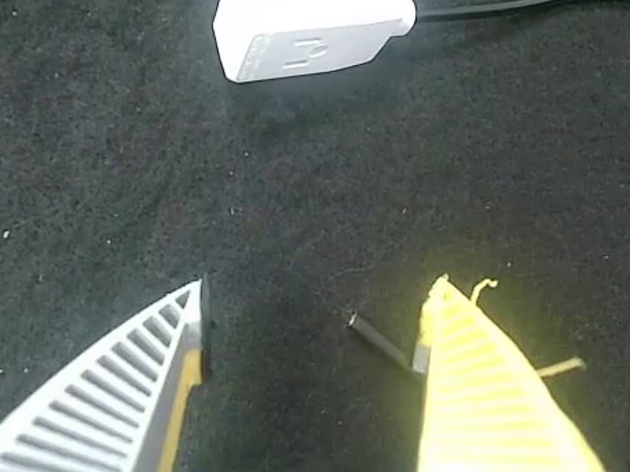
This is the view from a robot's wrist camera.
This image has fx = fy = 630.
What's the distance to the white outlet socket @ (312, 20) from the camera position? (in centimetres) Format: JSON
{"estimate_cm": 17}
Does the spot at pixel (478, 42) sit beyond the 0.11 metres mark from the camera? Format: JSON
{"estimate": true}
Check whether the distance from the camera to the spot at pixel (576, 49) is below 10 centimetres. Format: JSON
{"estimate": false}
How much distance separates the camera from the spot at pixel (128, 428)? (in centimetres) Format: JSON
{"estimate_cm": 9}
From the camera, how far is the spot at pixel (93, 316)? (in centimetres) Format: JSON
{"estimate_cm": 17}
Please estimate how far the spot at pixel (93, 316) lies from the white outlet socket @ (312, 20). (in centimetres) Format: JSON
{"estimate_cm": 10}
